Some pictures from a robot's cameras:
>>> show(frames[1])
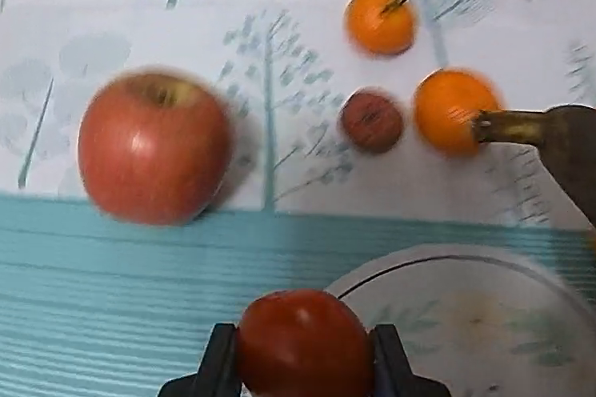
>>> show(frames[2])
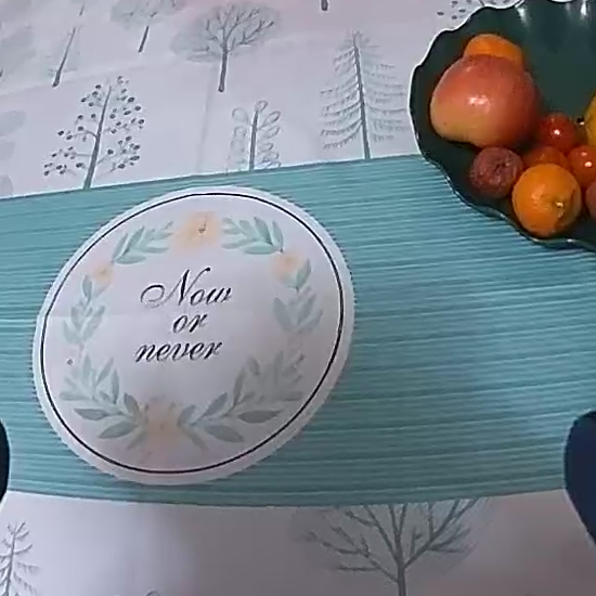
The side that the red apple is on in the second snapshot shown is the right.
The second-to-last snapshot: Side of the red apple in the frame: left.
